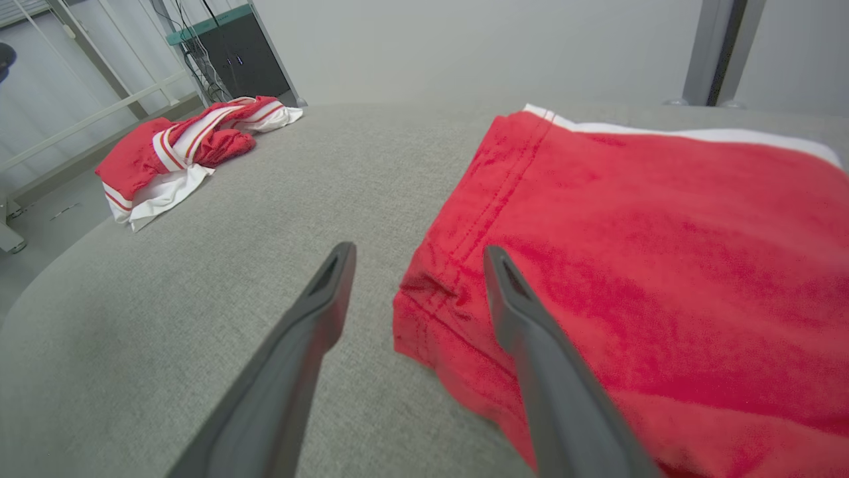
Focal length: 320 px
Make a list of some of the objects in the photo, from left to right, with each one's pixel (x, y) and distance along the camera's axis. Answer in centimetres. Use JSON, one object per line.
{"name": "red and white cloth", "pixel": [153, 168], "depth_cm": 35.0}
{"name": "red folded cloth", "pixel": [702, 277], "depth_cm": 9.6}

